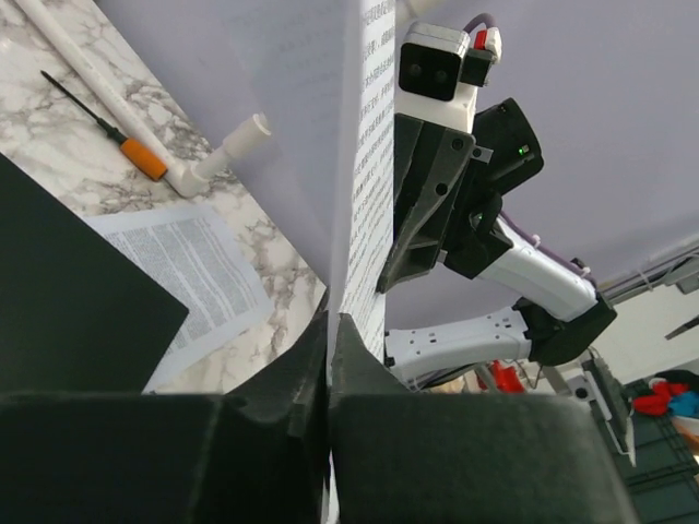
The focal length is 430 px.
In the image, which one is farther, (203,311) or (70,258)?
(203,311)

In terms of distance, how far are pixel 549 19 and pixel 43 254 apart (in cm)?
74.3

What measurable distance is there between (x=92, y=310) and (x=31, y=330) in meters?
0.06

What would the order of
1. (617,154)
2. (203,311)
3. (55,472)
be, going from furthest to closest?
(617,154)
(203,311)
(55,472)

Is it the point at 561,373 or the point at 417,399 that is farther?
the point at 561,373

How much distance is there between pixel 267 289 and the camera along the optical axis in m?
0.71

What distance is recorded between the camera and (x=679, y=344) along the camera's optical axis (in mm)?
2486

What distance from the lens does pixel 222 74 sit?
77.4cm

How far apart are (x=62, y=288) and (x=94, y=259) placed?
5.6 cm

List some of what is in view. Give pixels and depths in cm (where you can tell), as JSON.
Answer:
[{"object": "paper", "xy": [366, 164]}, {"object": "orange-handled screwdriver", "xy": [137, 153], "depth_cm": 58.8}]

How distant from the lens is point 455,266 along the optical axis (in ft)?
1.40

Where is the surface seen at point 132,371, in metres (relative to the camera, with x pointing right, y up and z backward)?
(-0.229, -0.108, -0.441)

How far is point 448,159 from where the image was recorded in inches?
11.06

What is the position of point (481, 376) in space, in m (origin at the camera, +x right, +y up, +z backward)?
(0.431, -0.367, -1.439)

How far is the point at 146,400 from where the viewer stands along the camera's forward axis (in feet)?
0.11

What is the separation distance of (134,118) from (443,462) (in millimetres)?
698

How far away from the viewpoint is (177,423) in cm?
3.2

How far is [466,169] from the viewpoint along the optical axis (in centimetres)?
31.5
